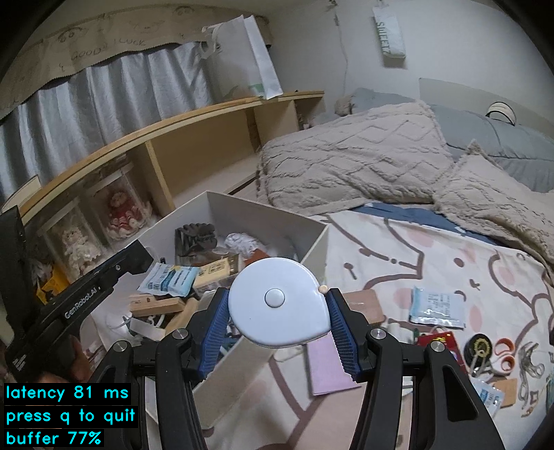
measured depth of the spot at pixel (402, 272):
33.5 centimetres
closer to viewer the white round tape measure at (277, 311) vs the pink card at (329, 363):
the white round tape measure
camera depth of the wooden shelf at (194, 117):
50.9 centimetres
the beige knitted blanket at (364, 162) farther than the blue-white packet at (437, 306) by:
27.6 centimetres
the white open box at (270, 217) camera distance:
34.7 centimetres
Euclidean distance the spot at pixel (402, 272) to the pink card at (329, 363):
21.5 centimetres
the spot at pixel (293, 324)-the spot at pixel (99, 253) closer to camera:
the spot at pixel (293, 324)
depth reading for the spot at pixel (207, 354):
7.1 centimetres
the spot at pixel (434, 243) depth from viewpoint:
35.7 centimetres
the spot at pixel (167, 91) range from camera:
64.5 centimetres
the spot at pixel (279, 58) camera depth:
100.1 centimetres
